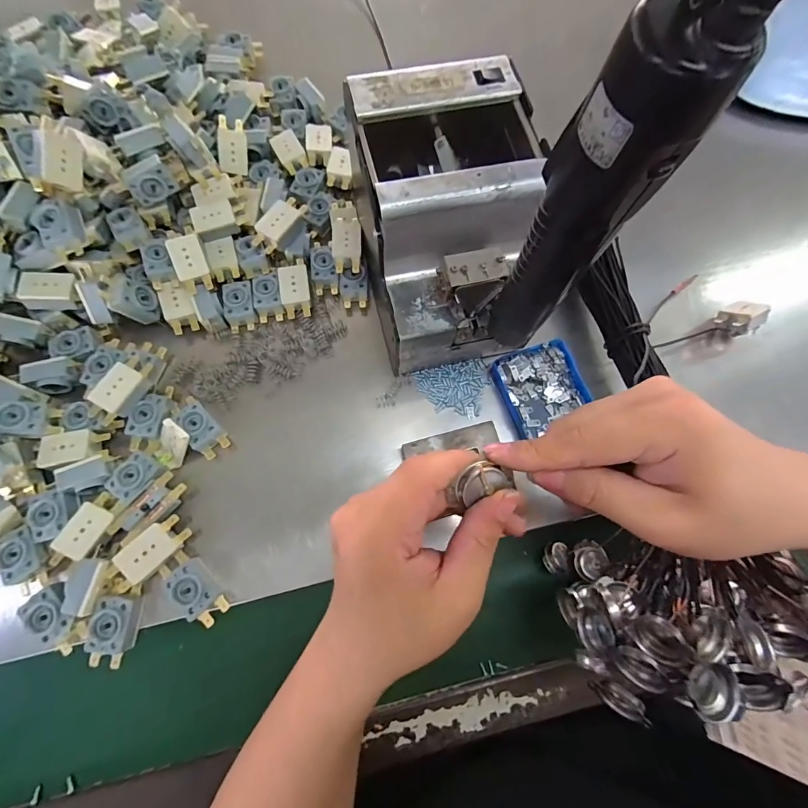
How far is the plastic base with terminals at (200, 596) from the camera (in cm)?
30.4
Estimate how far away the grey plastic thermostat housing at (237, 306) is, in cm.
37.0
